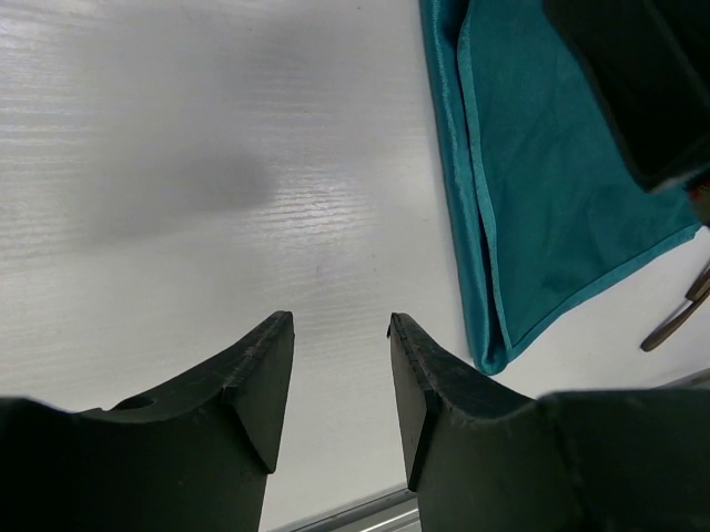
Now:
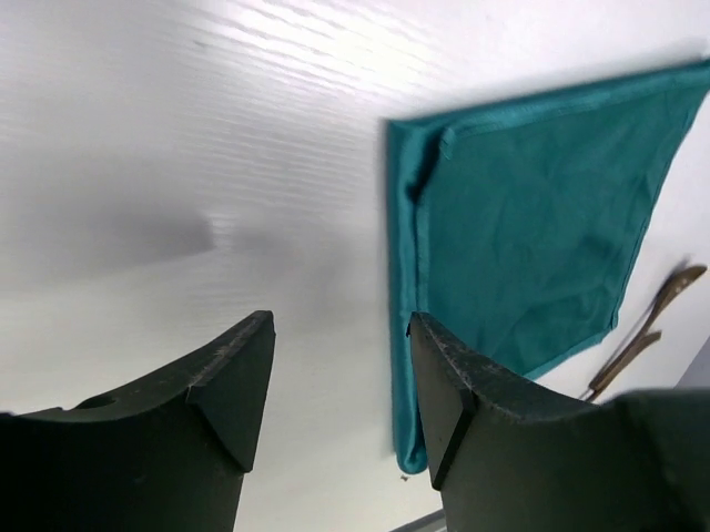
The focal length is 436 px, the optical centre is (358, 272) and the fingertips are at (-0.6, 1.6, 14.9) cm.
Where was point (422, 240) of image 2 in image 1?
[467, 91]
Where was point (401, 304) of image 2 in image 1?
[455, 171]
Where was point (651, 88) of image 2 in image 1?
out of view
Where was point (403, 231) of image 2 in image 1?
[446, 79]
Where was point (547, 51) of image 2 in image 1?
out of view
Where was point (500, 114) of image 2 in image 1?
out of view
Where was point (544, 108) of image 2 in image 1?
out of view
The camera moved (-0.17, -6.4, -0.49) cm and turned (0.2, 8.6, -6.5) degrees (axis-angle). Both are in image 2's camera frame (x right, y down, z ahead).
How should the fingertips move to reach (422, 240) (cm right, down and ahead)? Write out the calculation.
In image 1: (467, 91)
Lens distortion: small
With the camera's turn undone = (467, 91) rotated by (-0.2, -8.6, 6.5) degrees = (418, 107)
Parallax in y = 107 - 240 = -133 px
Pixels from centre = 107 - 272 = -165 px
Depth = (focal length * move down - pixels from centre * move ahead) / parallax = (436 * (-6.4) - (-165) * (-0.49)) / (-133) = (-2790.4 - 80.85) / (-133) = -2871.25 / (-133) = 21.6 cm
Right of the camera = (x - centre x) * depth / focal length = (422 - 358) * 21.6 / 436 = 3.2 cm
Down from the camera = (y - centre y) * depth / focal length = (240 - 272) * 21.6 / 436 = -1.6 cm
From the fingertips = (right, down, depth) - fingertips = (3.2, -1.6, 21.6) - (-0.6, 1.6, 14.9) = (3.8, -3.2, 6.7) cm
Between the fingers? no
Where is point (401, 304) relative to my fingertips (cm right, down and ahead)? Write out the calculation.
In image 1: (455, 171)
Lens distortion: small
With the camera's turn undone = (455, 171) rotated by (-0.2, -8.6, 6.5) degrees = (399, 183)
Parallax in y = 183 - 304 = -121 px
Pixels from centre = 183 - 272 = -89 px
Depth = (focal length * move down - pixels from centre * move ahead) / parallax = (436 * (-6.4) - (-89) * (-0.49)) / (-121) = (-2790.4 - 43.61) / (-121) = -2834.01 / (-121) = 23.4 cm
Right of the camera = (x - centre x) * depth / focal length = (401 - 358) * 23.4 / 436 = 2.3 cm
Down from the camera = (y - centre y) * depth / focal length = (304 - 272) * 23.4 / 436 = 1.7 cm
From the fingertips = (right, down, depth) - fingertips = (2.3, 1.7, 23.4) - (-0.6, 1.6, 14.9) = (2.9, 0.1, 8.5) cm
Between the fingers? no
